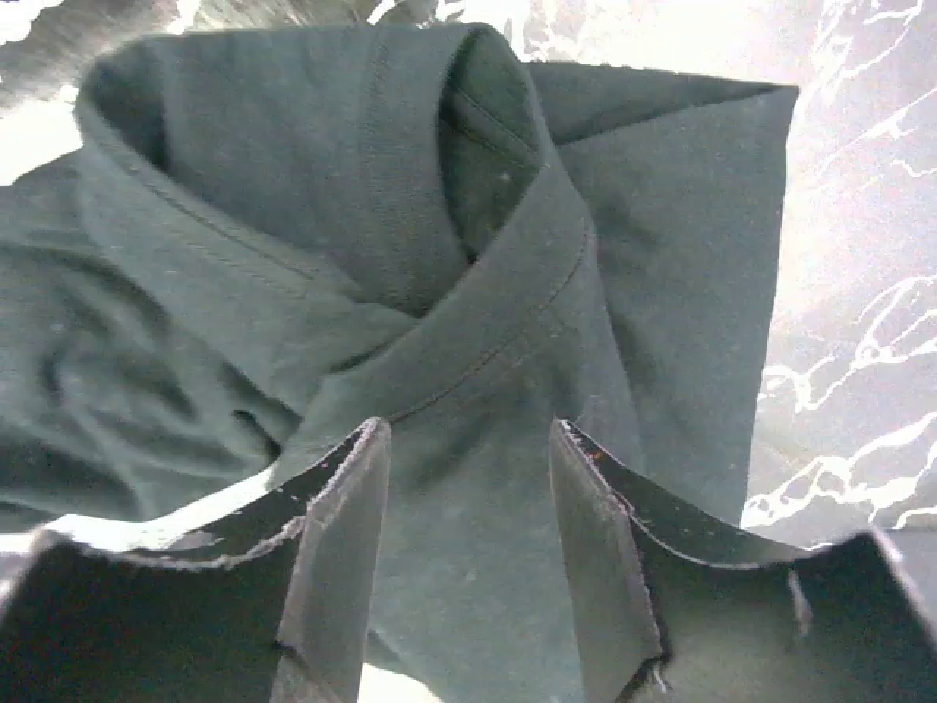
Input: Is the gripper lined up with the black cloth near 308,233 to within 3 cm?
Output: no
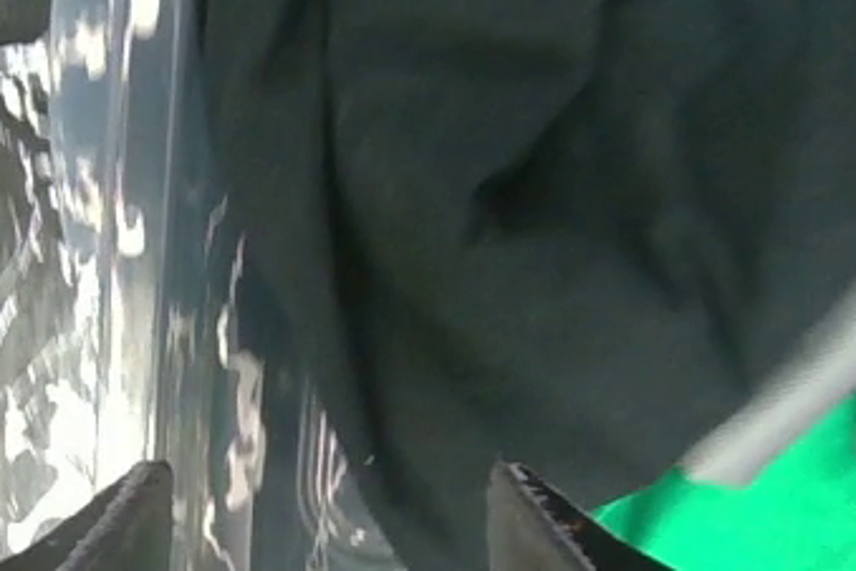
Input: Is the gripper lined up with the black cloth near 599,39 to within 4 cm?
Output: no
